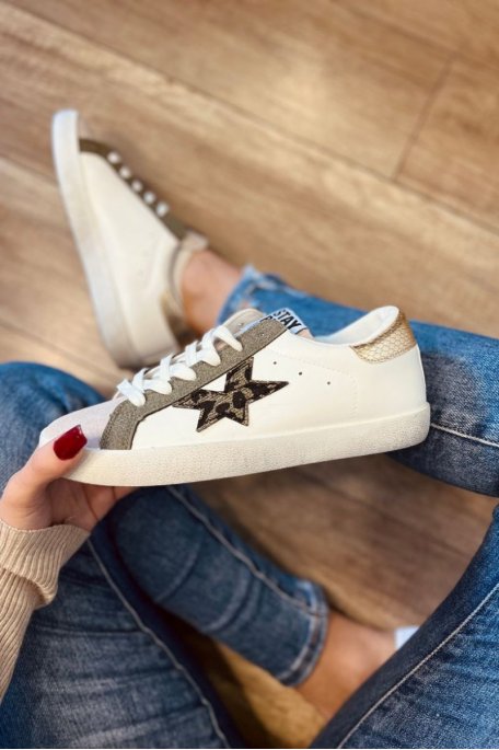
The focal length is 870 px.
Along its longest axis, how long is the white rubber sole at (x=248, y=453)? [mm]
245
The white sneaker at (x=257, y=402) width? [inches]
4
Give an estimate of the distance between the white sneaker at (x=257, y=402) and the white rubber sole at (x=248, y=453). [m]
0.04
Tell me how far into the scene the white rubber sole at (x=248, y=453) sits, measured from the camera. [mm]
589
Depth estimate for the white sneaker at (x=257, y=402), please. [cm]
58
